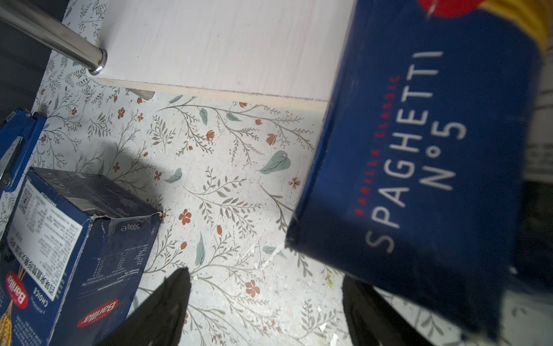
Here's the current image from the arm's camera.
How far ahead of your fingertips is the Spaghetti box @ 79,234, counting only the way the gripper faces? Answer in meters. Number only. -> 0.068
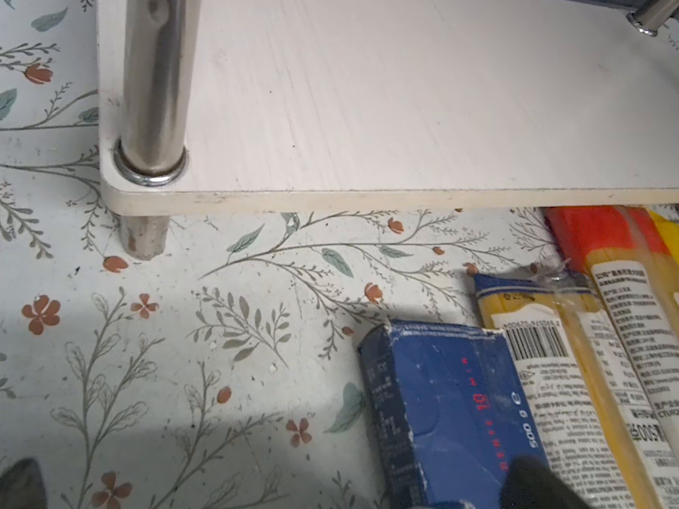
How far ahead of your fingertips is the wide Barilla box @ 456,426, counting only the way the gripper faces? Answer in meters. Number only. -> 0.080
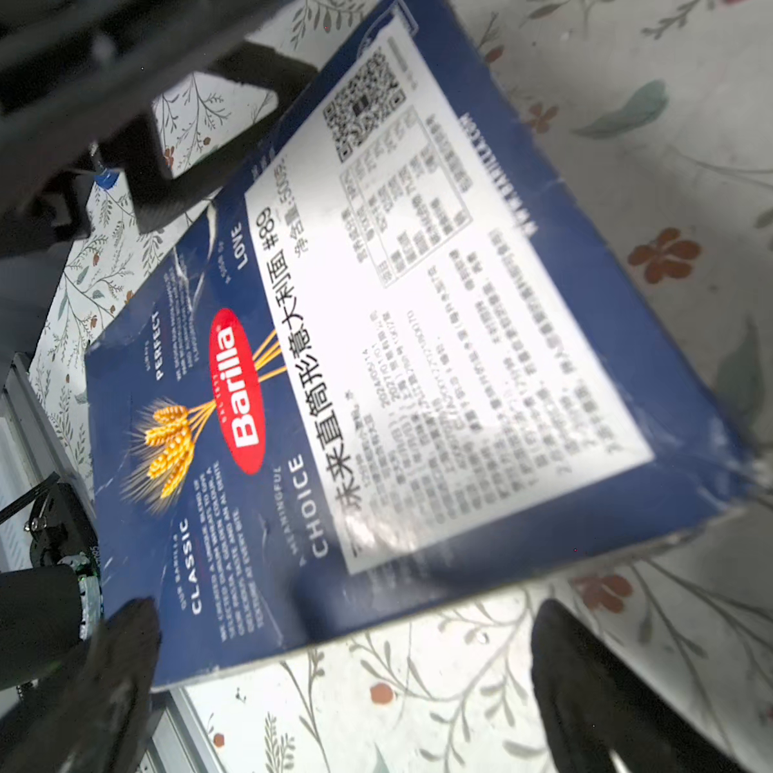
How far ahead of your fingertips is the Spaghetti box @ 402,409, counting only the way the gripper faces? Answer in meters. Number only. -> 0.020
